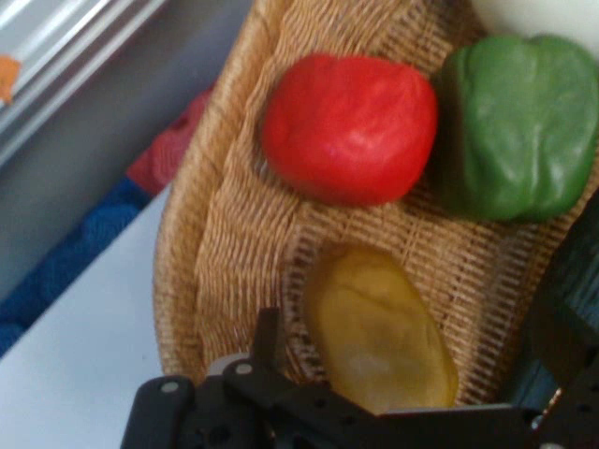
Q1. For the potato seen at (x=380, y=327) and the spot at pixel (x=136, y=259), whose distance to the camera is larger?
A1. the spot at pixel (x=136, y=259)

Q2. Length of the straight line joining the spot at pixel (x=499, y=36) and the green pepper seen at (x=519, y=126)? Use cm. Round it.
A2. ~4 cm

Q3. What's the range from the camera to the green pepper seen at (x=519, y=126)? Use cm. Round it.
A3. ~23 cm

